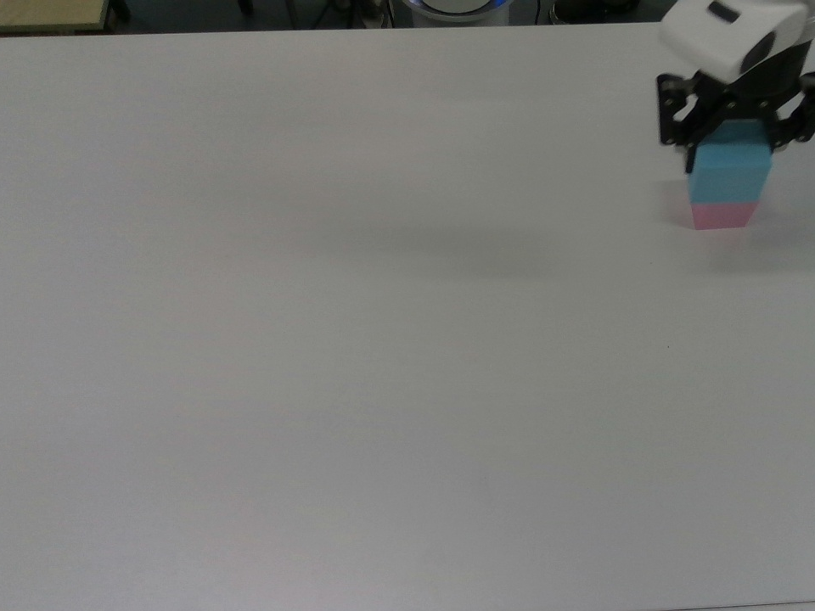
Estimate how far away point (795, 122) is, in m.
0.644
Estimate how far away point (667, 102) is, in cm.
60.6
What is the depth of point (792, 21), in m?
0.492
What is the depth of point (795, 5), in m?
0.481
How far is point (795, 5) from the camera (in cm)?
48.1
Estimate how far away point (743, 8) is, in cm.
48.8
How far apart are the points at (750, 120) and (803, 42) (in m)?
0.098
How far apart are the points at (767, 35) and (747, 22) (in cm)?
1.6
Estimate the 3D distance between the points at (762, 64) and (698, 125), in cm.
9.6
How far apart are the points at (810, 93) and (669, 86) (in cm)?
11.3
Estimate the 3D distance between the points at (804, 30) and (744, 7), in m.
0.052
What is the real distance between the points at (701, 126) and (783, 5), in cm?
15.3
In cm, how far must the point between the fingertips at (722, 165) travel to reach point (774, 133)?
6.5
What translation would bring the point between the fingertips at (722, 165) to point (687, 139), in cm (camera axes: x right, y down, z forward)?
-4.3, -1.4, -4.7
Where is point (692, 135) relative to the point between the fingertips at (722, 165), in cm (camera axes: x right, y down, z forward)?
-4.0, -1.6, -5.2
